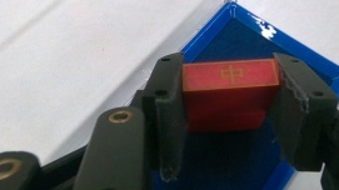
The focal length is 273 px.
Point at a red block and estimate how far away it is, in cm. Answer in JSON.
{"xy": [228, 94], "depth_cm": 8.6}
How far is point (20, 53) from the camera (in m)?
0.16
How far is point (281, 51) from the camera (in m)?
0.15
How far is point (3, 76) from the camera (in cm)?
15.8
